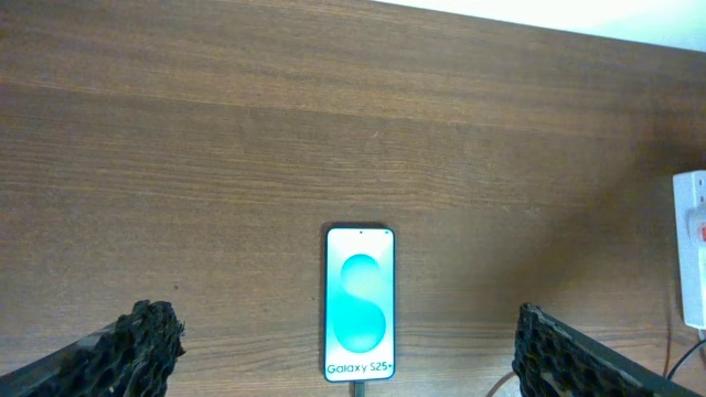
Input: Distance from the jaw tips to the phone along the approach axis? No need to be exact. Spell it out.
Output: Two hundred thirteen millimetres
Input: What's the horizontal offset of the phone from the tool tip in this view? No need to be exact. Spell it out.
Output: Right: six millimetres
